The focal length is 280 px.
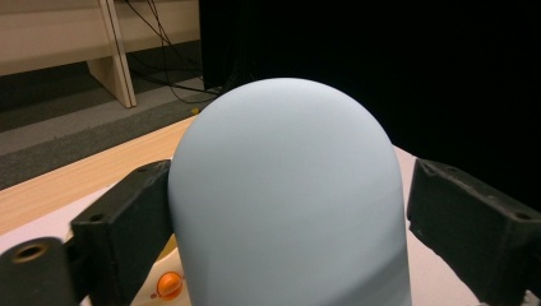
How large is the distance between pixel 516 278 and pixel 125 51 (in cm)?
176.1

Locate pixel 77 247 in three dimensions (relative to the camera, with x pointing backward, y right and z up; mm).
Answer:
(-61, -43, -21)

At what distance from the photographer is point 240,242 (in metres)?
0.076

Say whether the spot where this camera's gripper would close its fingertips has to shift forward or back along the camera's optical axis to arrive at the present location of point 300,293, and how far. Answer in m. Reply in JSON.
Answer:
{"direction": "back", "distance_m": 0.039}

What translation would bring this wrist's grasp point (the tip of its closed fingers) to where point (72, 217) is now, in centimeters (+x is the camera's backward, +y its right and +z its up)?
(-20.5, -24.0, -6.7)

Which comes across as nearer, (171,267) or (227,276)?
(227,276)

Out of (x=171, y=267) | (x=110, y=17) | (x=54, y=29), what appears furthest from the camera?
(x=110, y=17)

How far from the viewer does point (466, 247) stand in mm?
74

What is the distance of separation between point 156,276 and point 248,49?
1.239 metres

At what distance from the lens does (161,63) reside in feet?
7.181

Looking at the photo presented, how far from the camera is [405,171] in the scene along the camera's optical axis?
0.445m

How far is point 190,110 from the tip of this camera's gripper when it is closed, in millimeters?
1732

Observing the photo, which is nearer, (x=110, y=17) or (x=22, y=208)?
(x=22, y=208)

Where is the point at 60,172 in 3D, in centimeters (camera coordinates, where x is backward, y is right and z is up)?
(-39.4, -30.1, -2.8)

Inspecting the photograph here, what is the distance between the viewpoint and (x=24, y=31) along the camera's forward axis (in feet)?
3.775

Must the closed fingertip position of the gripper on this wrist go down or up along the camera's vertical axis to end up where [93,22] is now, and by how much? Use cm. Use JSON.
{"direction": "up", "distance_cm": 64.0}

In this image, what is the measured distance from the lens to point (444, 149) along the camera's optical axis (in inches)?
35.50

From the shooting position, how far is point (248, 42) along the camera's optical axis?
4.169 ft

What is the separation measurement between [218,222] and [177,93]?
6.400ft

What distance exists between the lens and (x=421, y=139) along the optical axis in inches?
37.06

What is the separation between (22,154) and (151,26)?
2.942 feet

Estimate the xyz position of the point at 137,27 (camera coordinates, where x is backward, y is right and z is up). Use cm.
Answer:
(-147.8, -71.6, 67.7)

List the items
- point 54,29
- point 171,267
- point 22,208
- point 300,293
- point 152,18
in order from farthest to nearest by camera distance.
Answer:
point 152,18 → point 54,29 → point 22,208 → point 171,267 → point 300,293

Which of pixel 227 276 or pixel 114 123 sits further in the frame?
pixel 114 123

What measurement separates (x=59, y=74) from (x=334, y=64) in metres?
1.891

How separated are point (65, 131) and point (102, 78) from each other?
0.517 meters

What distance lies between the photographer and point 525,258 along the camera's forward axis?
0.062m
